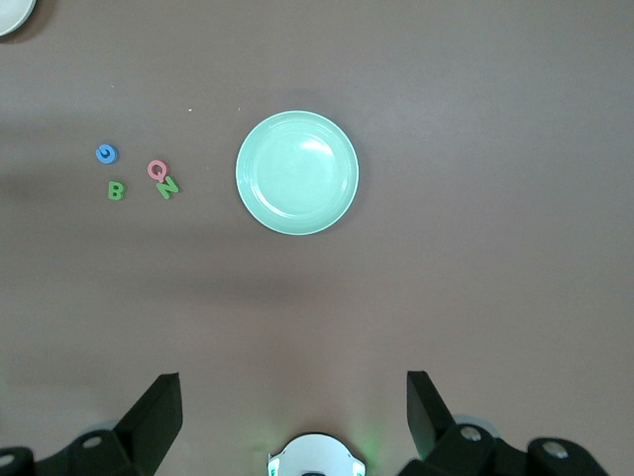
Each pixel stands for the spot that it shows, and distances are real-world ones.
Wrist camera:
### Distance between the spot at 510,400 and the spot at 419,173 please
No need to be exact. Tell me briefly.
approx 0.45 metres

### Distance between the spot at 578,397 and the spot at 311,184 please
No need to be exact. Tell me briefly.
approx 0.62 metres

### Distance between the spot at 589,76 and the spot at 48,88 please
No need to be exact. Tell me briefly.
approx 0.88 metres

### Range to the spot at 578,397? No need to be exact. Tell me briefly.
0.69 metres.

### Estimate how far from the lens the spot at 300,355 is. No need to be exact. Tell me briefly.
Close to 0.70 metres.

